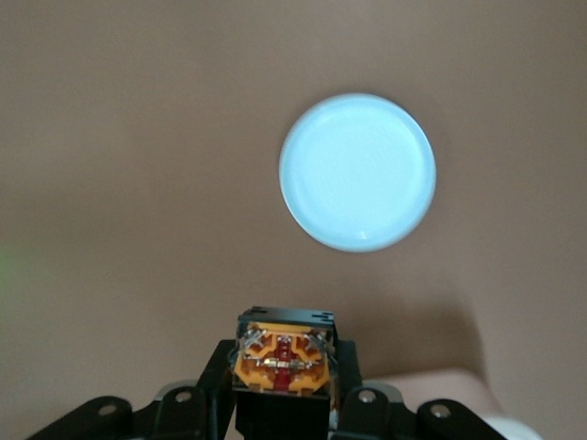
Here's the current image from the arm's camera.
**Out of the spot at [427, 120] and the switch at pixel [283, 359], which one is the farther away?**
spot at [427, 120]

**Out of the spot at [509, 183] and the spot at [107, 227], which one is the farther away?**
spot at [107, 227]

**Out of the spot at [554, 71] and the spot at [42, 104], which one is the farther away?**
spot at [42, 104]

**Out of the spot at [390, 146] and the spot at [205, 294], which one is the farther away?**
spot at [205, 294]

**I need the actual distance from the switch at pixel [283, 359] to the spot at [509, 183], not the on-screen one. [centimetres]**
45.0

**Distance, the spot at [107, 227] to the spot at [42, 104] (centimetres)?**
17.5

